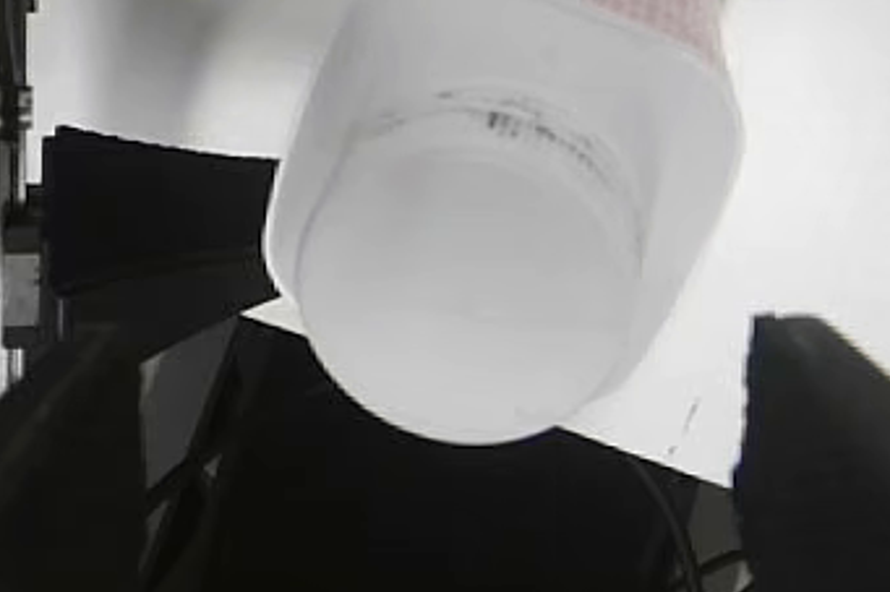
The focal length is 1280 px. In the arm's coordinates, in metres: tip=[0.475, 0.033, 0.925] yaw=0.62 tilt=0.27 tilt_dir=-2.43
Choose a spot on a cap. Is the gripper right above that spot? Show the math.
Cap: pixel (491, 277)
Going straight down, the gripper lands at: (498, 288)
Error right in the image ~ -0.001 m
Error up in the image ~ 0.002 m
Image right, in the arm's axes = (cos(yaw), sin(yaw)) = (cos(0.62), sin(0.62)) = (0.814, 0.581)
Image up, in the arm's axes = (-sin(yaw), cos(yaw)) = (-0.581, 0.814)
Move = error right * image right + error up * image up = -0.001 * (0.814, 0.581) + 0.002 * (-0.581, 0.814) = (-0.002, 0.001) m
New position = tip + move = (0.475, 0.033) + (-0.002, 0.001) = (0.473, 0.034) m
Length of the move = sqrt((-0.002)**2 + 0.001**2) = 0.002 m
Lined up (within 0.02 m)? 0.002 < 0.02, so yes
